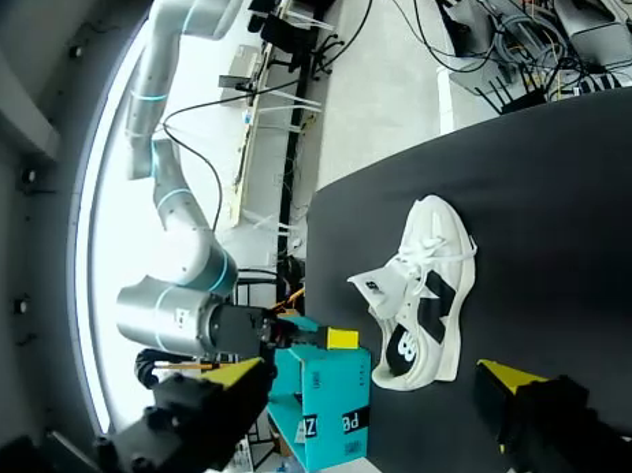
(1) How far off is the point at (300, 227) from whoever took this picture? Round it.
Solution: 324 centimetres
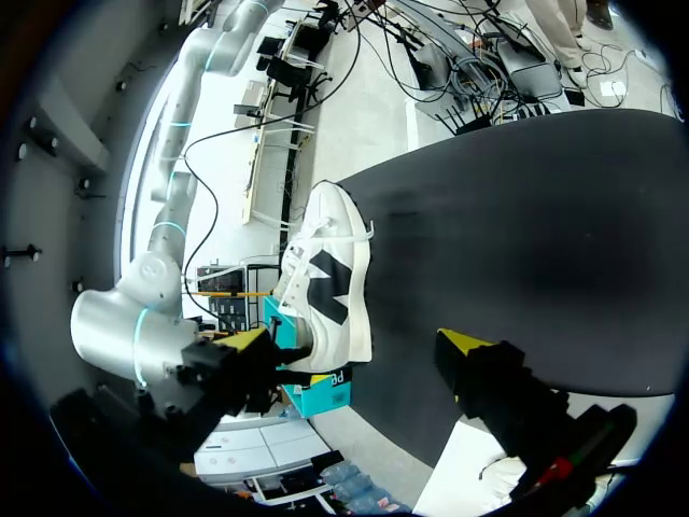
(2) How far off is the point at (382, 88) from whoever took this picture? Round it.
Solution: 165 centimetres
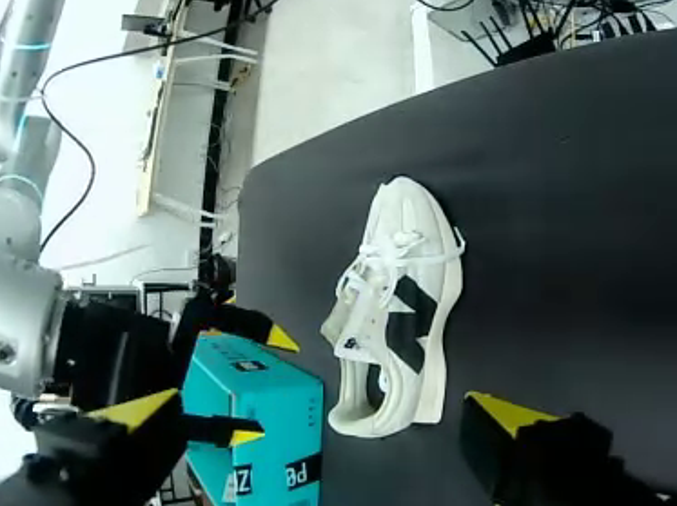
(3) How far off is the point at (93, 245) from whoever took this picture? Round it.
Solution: 270 centimetres
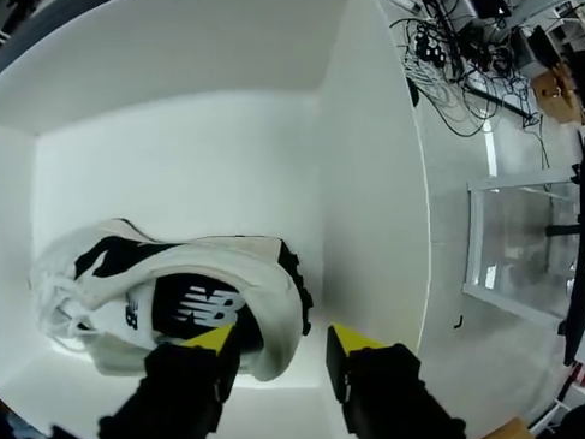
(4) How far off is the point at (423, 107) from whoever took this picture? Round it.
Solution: 103 centimetres
